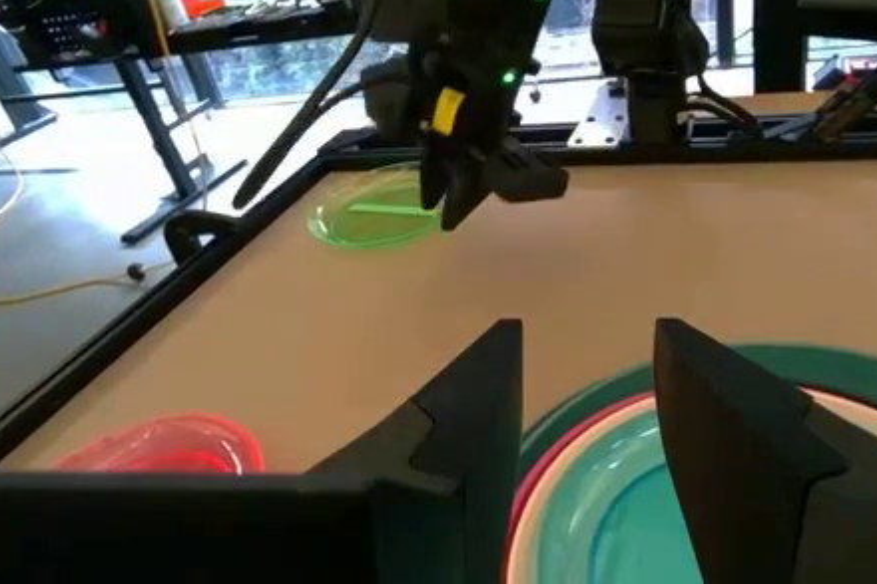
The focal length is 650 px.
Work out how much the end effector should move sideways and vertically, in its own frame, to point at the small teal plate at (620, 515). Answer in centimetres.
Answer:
Move the gripper 2.8 centimetres right and 14.2 centimetres down.
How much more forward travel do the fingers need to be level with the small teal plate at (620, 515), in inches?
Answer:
Approximately 4.3 inches.
